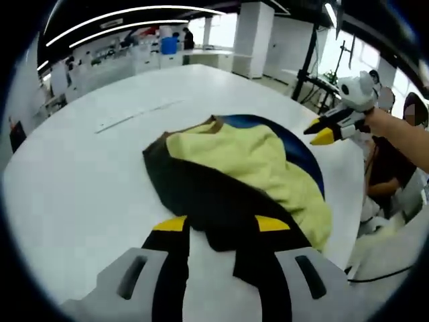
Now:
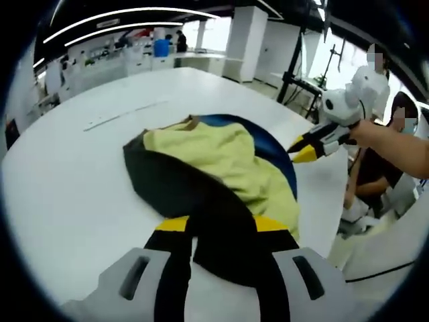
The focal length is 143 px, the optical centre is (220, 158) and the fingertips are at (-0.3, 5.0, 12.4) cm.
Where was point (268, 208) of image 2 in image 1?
[305, 215]
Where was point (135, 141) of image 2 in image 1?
[155, 145]
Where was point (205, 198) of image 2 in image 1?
[242, 207]
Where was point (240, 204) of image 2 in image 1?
[283, 214]
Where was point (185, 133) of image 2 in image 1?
[211, 137]
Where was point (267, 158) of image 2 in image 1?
[296, 163]
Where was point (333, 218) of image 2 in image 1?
[353, 220]
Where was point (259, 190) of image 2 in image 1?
[298, 199]
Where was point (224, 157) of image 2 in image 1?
[257, 164]
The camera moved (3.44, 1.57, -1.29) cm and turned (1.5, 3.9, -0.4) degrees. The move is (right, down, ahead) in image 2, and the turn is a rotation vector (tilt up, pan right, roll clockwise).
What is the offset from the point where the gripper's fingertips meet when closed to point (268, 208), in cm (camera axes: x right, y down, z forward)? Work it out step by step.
In image 1: (305, 215)
Lens distortion: too large to triangulate
Estimated depth ≈ 16.2 cm
Right of the camera ≈ 6.0 cm
Down from the camera ≈ 6.2 cm
Offset = (right, down, depth) - fingertips = (6.0, 6.2, 16.2) - (-0.3, 5.0, 12.4) = (6.3, 1.2, 3.8) cm
If I closed now, would that point be between the fingertips? no
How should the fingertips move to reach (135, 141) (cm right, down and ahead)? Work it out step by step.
In image 1: (155, 145)
Lens distortion: too large to triangulate
Estimated depth ≈ 24.3 cm
Right of the camera ≈ -16.7 cm
Down from the camera ≈ -3.2 cm
Offset = (right, down, depth) - fingertips = (-16.7, -3.2, 24.3) - (-0.3, 5.0, 12.4) = (-16.4, -8.2, 11.9) cm
If I closed now, would that point be between the fingertips? no
